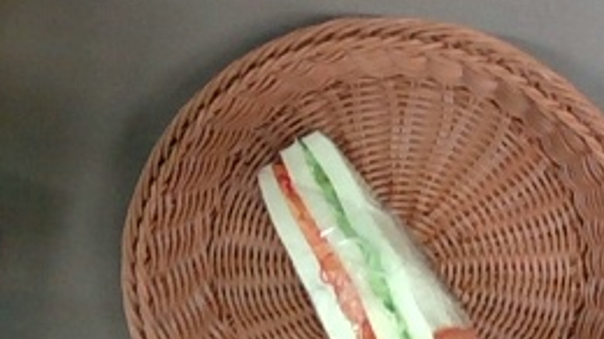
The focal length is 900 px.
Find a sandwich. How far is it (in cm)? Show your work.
Position in the image: (363, 270)
Edge pixels: (309, 299), (406, 231)
Size in pixels = √((406 − 309)² + (299 − 231)²) = 118 px
Physical size ≈ 5.9 cm
Depth = focal length × physical size / size in pixels = 900 × 5.9 / 118 = 45.0 cm
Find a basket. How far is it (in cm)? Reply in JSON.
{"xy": [572, 177], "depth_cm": 50.4}
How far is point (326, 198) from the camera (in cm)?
46.9
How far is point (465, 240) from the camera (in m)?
0.515
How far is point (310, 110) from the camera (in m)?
0.511
